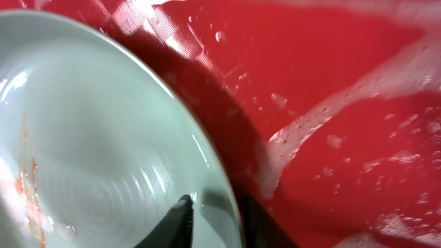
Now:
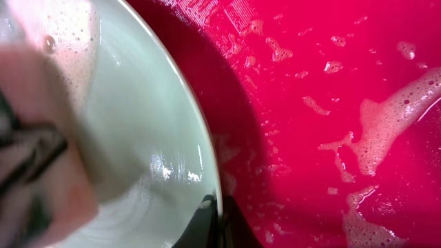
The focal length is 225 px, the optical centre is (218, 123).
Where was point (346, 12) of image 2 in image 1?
[233, 70]
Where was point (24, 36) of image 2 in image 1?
out of view
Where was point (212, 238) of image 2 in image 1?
on the gripper
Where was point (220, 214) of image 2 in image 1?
on the gripper
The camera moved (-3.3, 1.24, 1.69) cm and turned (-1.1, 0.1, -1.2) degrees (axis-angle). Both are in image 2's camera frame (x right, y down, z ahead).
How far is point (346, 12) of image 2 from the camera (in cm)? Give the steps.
Same point in image 1: (233, 70)
Lens distortion: small
With the camera's turn undone = (233, 70) rotated by (1.1, -0.1, 1.2) degrees = (234, 66)
Disparity in x = 234 − 346 = -112 px
Pixels from centre = 234 − 218 = 16 px
Depth = (focal length × move right − pixels from centre × move ahead) / disparity = (225 × (-3.3) − 16 × 1.69) / (-112) = (-742.5 − 27.04) / (-112) = -769.54 / (-112) = 6.9 cm
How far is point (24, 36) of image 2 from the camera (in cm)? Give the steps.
Same point in image 1: out of view, so can't triangulate
Estimated depth ≈ 10.2 cm
